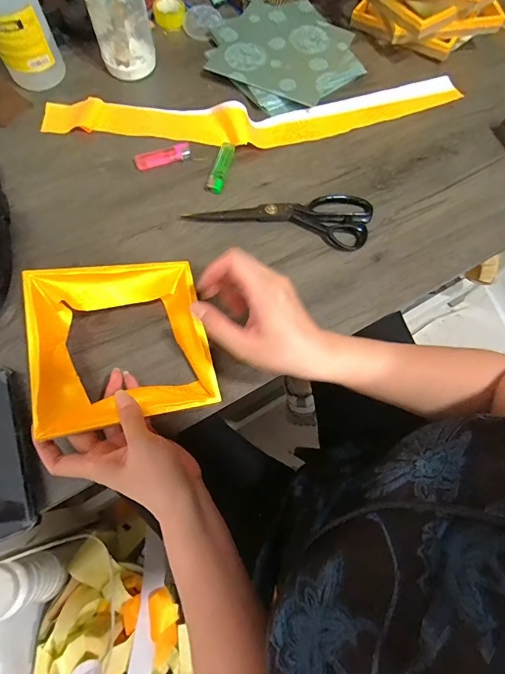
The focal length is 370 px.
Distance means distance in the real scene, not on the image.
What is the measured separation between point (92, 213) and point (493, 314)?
4.313ft

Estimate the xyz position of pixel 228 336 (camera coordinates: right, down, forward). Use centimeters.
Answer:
(-2.1, -0.1, 32.8)

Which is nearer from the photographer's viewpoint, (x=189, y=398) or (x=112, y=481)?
(x=112, y=481)

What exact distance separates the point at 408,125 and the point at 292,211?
25.4 cm

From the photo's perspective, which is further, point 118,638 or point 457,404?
point 118,638

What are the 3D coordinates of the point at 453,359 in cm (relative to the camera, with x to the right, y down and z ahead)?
(20.8, 2.3, 38.4)

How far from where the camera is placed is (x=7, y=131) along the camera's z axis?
0.525 meters

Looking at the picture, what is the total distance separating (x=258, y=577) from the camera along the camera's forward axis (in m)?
0.414

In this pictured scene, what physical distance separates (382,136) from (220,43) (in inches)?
11.58

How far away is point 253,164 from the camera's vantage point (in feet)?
1.675

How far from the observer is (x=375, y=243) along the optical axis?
482 millimetres

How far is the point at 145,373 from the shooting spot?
0.420 metres

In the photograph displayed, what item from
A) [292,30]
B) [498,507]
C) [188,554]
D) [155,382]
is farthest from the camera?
[292,30]

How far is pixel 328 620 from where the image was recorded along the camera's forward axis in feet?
0.774

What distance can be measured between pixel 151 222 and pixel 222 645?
458 millimetres

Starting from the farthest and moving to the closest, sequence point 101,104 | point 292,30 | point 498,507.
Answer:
1. point 292,30
2. point 101,104
3. point 498,507

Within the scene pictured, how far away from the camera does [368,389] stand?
0.371 meters

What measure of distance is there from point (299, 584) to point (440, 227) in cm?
45.1

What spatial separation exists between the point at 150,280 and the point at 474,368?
0.362m

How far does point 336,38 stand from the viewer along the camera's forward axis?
59.7cm

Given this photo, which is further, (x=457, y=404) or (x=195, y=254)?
(x=195, y=254)

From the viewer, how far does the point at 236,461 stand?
0.515 m

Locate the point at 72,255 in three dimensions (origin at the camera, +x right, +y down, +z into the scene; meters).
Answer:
(-0.229, -0.103, 0.470)
